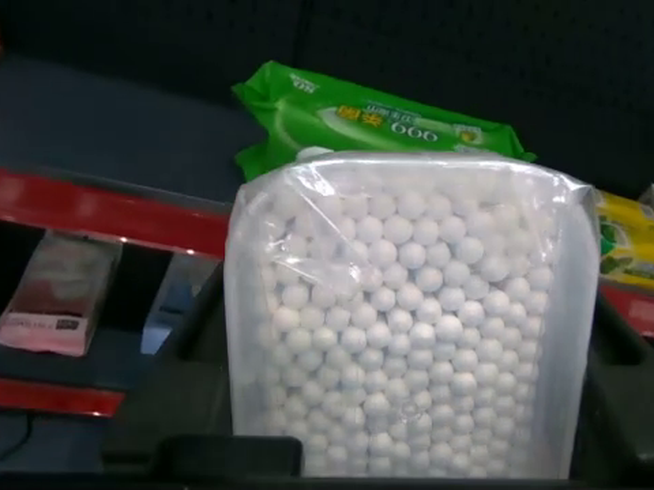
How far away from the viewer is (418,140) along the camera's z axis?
0.316 meters

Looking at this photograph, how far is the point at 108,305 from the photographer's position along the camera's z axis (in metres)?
0.751

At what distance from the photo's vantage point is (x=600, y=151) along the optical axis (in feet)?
2.144

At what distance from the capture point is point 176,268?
2.533 feet

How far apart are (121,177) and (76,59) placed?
6.63 inches

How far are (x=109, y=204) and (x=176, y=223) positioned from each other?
0.169ft

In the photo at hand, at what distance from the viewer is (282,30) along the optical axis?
1.795ft

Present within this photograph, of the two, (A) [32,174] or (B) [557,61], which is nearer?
(A) [32,174]

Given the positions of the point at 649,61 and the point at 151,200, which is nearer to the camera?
the point at 151,200

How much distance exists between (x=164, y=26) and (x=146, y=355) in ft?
1.564

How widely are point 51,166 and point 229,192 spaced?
0.136 metres

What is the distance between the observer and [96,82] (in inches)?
17.05

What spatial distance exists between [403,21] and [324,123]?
1.071 feet

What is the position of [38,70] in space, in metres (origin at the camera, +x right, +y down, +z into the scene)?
(-0.264, -0.161, 0.424)

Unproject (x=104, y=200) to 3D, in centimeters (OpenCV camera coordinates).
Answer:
(-17.2, -3.4, 35.7)

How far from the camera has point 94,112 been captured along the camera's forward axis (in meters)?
0.407

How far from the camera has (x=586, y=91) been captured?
59.2 cm

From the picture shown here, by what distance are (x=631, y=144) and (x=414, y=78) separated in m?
0.356

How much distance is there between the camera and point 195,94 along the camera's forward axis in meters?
0.460

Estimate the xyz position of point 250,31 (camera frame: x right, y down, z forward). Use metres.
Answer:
(-0.093, -0.260, 0.548)

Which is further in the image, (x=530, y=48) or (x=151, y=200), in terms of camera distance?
(x=530, y=48)
